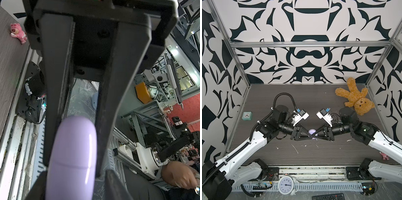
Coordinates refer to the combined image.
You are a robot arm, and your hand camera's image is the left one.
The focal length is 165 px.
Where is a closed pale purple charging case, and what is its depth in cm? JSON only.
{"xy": [70, 173], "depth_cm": 6.4}
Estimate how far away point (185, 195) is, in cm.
84.4
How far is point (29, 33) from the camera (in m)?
0.128
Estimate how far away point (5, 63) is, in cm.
46.3
